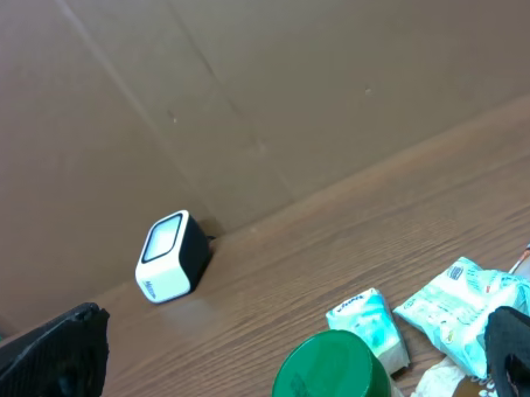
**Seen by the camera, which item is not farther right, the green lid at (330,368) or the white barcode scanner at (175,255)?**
the white barcode scanner

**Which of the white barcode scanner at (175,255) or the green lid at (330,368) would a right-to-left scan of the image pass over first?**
the green lid

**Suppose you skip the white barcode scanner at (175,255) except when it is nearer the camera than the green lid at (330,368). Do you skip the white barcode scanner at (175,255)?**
yes

